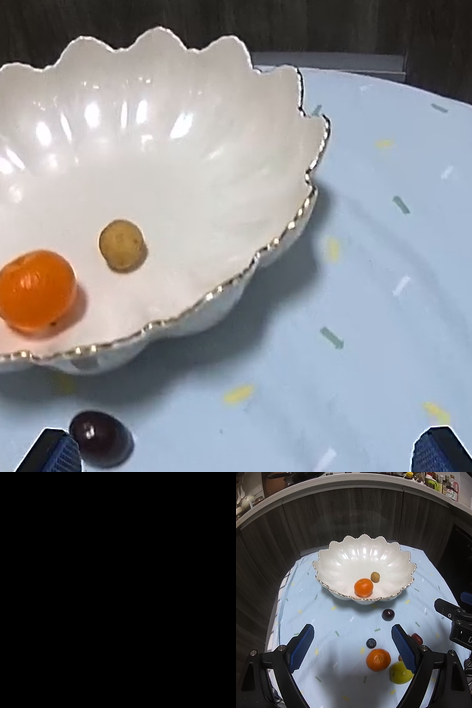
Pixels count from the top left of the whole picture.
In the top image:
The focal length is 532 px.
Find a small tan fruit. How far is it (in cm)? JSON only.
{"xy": [123, 244], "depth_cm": 29.4}
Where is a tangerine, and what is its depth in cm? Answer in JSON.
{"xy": [34, 292], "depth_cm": 25.7}
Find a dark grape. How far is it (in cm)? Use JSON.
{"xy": [101, 438], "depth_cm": 23.0}
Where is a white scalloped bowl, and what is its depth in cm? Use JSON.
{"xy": [204, 123], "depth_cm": 36.0}
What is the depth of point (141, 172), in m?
0.363
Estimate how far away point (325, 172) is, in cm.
35.4
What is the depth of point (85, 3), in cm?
50.8
